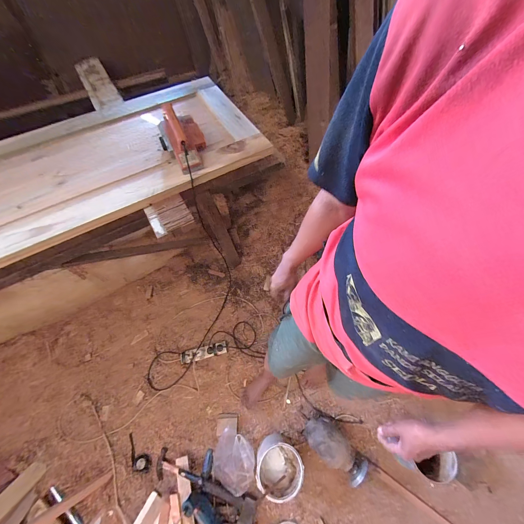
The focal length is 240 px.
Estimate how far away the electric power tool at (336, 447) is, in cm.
104.2
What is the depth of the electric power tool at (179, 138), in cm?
81.5
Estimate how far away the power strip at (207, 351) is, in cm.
126.9
